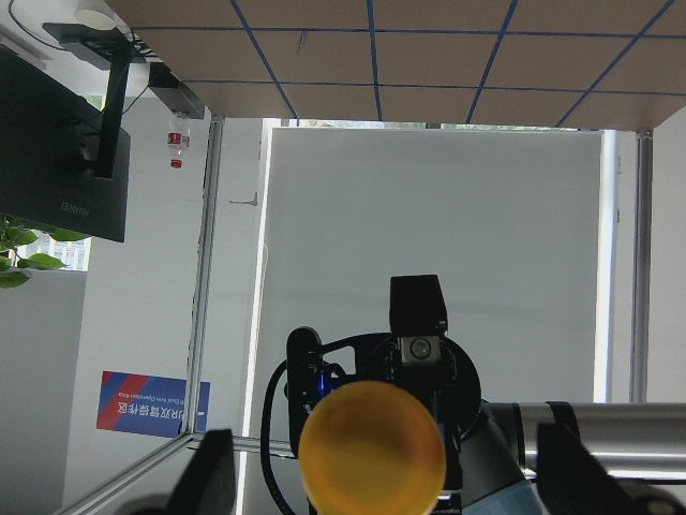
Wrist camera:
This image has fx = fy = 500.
The yellow cap, left or right of the fingertips, and how much? (Unit: metres) Use signs: + is right. Answer: -0.004
